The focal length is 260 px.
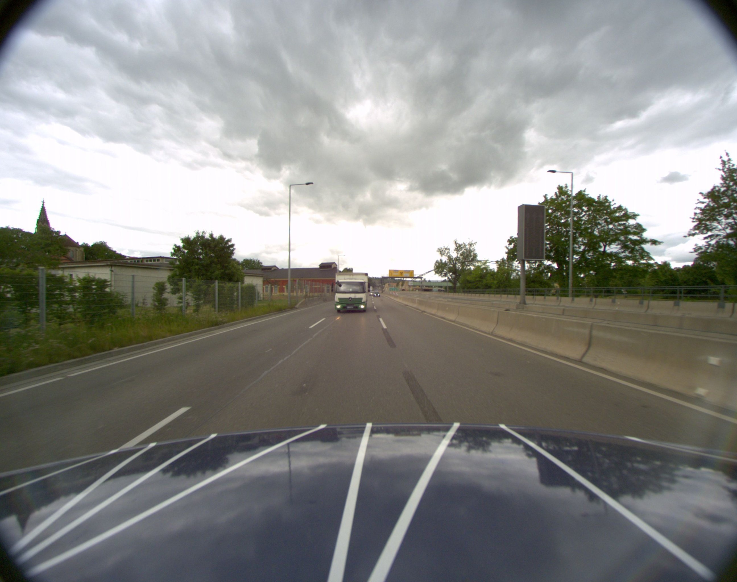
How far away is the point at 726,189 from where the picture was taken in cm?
1490

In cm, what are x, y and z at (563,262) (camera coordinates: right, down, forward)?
(2080, -337, 2784)

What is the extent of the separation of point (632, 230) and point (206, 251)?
131ft

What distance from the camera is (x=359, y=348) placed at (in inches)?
298

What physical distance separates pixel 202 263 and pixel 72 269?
18676mm

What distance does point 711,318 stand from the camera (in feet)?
40.5

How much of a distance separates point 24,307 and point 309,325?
8.88 meters

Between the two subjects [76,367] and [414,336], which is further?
[414,336]

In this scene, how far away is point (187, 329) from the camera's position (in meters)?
10.0

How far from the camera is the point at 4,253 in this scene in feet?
47.5

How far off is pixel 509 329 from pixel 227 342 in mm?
9244

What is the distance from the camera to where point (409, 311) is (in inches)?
761

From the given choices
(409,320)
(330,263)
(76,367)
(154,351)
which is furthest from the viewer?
(330,263)

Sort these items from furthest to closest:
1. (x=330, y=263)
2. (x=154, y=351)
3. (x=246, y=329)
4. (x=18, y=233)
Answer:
(x=330, y=263), (x=18, y=233), (x=246, y=329), (x=154, y=351)

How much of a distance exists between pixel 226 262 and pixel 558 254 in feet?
115

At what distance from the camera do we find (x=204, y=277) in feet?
80.0

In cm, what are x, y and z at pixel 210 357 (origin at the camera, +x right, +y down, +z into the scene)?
(-425, 169, 689)

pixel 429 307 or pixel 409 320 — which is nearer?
pixel 409 320

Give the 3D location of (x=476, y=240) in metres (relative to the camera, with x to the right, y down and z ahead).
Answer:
(28.91, -14.36, 69.86)

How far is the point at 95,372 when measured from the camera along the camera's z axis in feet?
18.6

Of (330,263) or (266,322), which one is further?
(330,263)

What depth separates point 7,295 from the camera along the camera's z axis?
6.90 metres

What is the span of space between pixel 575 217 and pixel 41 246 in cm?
4316
